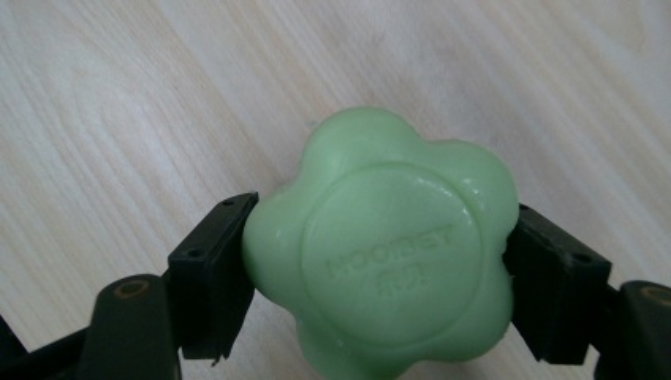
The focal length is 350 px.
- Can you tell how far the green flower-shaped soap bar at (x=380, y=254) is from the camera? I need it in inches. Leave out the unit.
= 2.7
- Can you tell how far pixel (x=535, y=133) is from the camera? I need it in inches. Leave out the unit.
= 4.9
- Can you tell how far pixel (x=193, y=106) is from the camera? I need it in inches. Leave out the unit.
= 4.7
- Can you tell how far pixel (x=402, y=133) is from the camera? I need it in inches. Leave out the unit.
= 2.9
